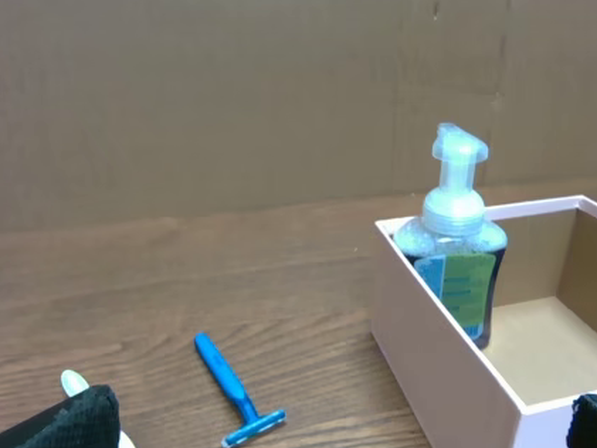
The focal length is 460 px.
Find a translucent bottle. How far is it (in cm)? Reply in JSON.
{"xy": [451, 243], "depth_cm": 31.1}
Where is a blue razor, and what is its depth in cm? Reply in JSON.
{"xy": [258, 423], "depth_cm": 29.4}
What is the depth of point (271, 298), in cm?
43.3
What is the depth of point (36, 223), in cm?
56.0
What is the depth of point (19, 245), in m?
0.526
